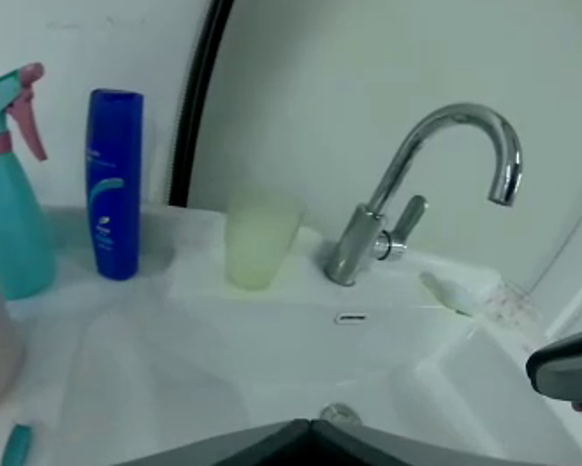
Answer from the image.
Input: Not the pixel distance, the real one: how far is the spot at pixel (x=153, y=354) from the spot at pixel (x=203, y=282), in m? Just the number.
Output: 0.095
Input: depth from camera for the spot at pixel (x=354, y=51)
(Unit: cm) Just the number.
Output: 41.2
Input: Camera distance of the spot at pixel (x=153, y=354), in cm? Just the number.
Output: 24.6
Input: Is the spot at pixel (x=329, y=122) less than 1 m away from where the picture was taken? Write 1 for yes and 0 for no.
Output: 1
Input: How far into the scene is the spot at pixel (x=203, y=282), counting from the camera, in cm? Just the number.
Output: 27.6
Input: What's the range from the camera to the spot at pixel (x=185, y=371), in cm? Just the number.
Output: 26.7
